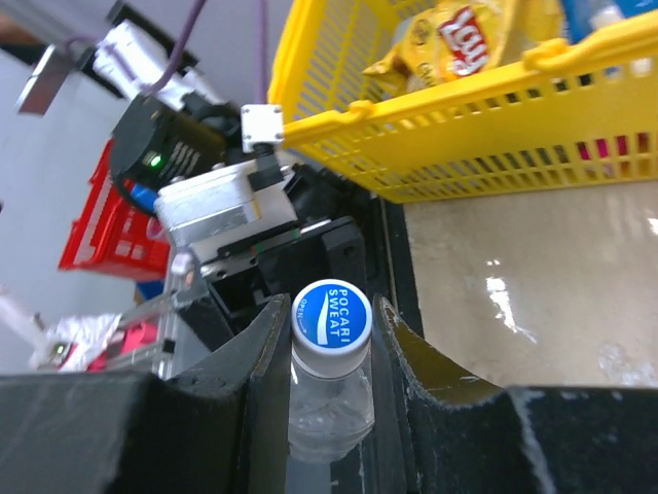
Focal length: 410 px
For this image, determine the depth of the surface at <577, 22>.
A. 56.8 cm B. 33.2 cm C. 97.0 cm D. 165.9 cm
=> B
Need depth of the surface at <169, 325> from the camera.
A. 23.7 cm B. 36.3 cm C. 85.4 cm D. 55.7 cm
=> C
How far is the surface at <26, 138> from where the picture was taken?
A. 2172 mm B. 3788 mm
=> A
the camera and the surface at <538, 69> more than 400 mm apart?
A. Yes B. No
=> B
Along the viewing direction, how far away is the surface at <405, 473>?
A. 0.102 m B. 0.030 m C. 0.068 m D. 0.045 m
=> C
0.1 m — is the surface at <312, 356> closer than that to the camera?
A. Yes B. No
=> B
